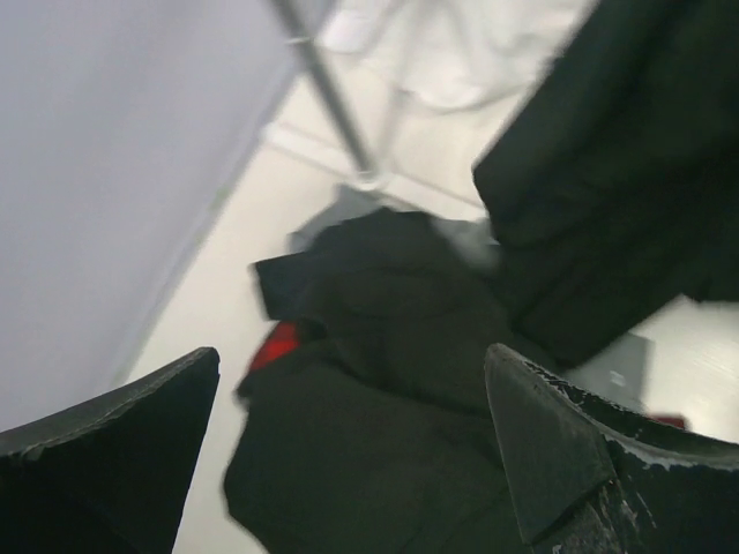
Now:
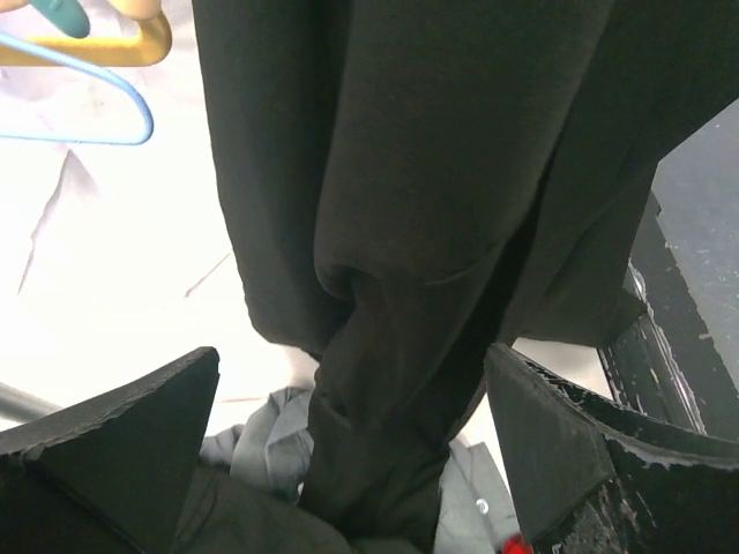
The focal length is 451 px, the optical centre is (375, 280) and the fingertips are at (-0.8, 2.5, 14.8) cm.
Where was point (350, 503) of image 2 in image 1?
[524, 305]
